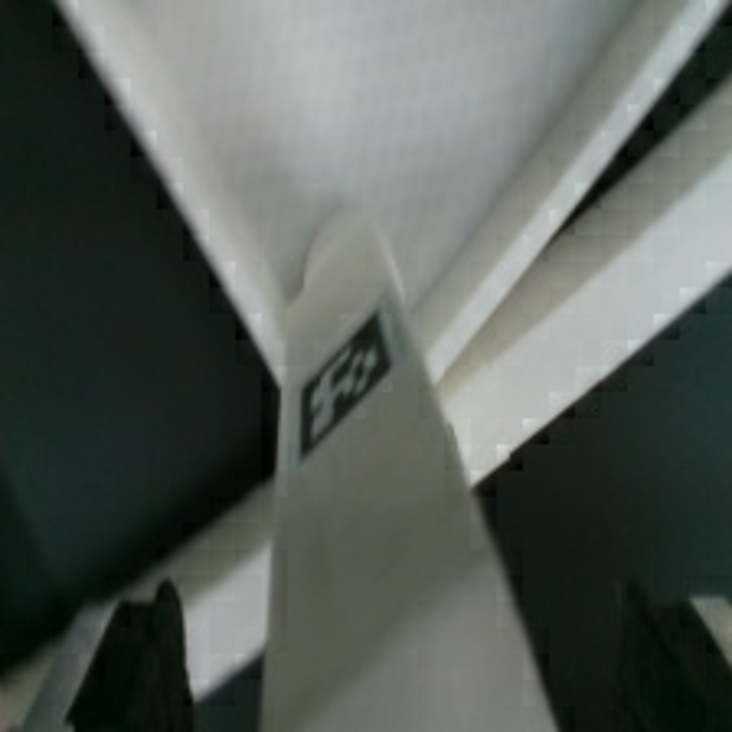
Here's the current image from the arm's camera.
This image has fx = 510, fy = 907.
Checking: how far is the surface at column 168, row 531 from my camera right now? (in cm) 20.0 cm
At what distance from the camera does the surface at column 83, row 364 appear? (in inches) 7.3 in
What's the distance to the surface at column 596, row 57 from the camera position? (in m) 0.175 m
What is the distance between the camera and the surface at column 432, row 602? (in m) 0.060 m
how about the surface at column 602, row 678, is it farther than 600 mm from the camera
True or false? False
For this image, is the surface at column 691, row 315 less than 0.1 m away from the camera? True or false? False
